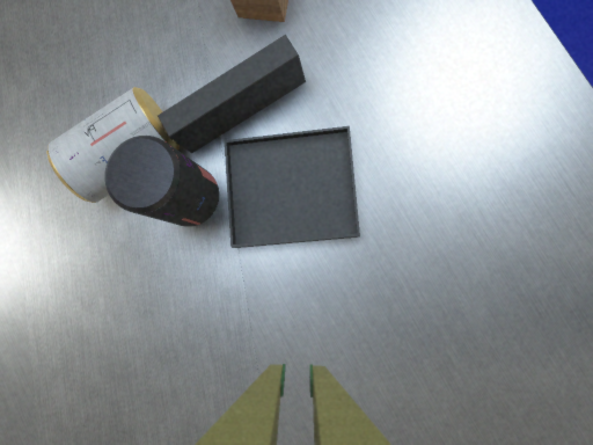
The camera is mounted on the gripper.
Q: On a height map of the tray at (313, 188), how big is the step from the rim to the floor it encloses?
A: 1.2 cm
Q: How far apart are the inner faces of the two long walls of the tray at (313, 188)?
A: 10.8 cm
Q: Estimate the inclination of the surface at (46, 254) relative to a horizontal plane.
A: 0°
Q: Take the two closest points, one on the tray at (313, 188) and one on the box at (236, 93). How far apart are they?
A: 1.2 cm
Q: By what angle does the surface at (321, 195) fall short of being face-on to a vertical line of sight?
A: 0°
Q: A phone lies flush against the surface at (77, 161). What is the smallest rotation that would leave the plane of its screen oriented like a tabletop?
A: 16°
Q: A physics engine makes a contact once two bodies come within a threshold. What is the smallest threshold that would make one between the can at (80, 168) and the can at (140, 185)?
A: 0.6 cm
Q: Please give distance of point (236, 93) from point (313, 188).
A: 12.2 cm
